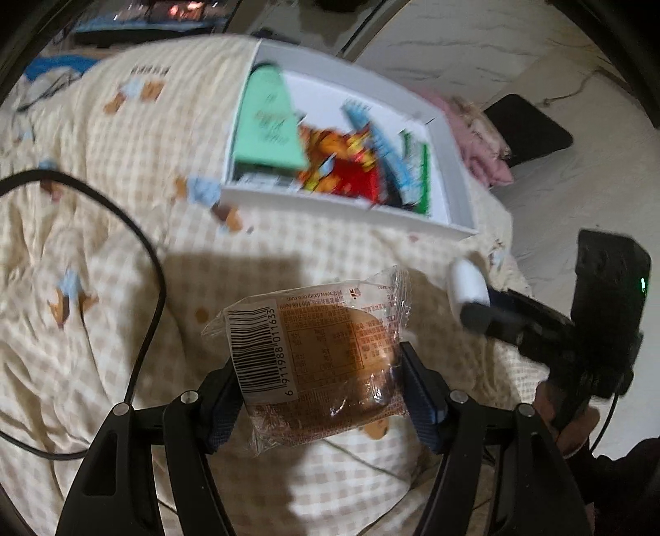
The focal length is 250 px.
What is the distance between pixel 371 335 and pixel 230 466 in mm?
124

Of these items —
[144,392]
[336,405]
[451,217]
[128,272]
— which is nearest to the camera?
[336,405]

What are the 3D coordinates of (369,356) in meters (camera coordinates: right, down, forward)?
(0.018, 0.029, 0.096)

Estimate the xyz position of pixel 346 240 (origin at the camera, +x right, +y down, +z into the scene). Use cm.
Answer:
(2.1, -3.7, 22.3)

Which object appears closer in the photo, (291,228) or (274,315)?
(274,315)

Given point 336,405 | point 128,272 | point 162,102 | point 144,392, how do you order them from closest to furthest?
1. point 336,405
2. point 144,392
3. point 128,272
4. point 162,102

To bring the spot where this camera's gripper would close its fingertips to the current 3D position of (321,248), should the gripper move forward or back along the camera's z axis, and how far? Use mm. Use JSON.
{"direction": "forward", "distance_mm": 80}

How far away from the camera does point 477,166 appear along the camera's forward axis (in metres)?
0.619

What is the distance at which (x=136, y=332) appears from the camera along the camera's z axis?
0.125 meters

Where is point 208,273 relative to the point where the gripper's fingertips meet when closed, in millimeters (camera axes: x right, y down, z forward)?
(-81, -41, 37)

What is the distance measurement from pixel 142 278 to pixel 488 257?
1.552ft

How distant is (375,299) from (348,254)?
117 millimetres

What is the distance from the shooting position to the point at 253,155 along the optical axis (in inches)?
6.91

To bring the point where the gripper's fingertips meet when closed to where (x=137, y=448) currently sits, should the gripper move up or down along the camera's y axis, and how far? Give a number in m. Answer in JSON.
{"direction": "down", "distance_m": 0.017}

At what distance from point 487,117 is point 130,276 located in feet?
4.291

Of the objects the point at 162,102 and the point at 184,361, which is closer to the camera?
the point at 184,361

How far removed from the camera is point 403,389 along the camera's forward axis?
0.096 meters

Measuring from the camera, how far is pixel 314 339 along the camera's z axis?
0.091 m

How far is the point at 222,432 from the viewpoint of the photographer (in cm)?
6.8

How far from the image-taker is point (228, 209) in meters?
0.187

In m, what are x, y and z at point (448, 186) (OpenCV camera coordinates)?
(0.174, -0.134, 0.304)

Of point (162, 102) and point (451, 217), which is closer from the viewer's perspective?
point (162, 102)

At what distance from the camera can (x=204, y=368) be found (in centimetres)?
13.7

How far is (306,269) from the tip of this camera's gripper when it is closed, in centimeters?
8.3

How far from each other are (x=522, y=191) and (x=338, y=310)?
3.402 feet

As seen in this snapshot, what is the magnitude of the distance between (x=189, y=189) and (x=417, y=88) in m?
1.308

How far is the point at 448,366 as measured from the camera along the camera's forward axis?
0.242m
